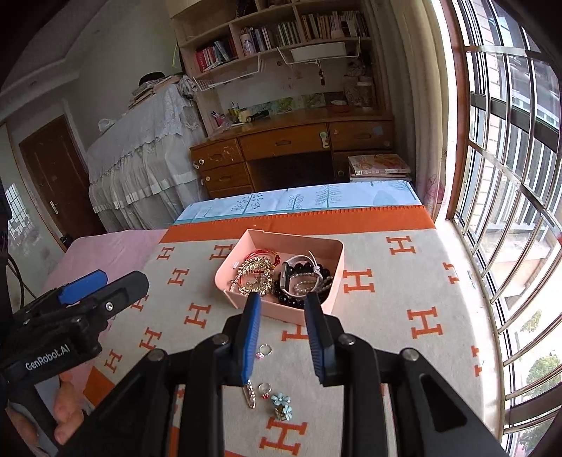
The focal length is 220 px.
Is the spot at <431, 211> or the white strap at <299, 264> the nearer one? The white strap at <299, 264>.
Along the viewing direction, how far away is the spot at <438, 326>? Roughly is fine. 8 inches.
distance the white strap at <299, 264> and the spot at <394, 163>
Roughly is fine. 28 inches.
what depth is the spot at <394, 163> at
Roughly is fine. 30 inches.
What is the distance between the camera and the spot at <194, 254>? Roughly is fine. 18 inches.
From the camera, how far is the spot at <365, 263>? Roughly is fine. 13 inches.
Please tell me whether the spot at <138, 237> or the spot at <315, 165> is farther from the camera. The spot at <315, 165>.
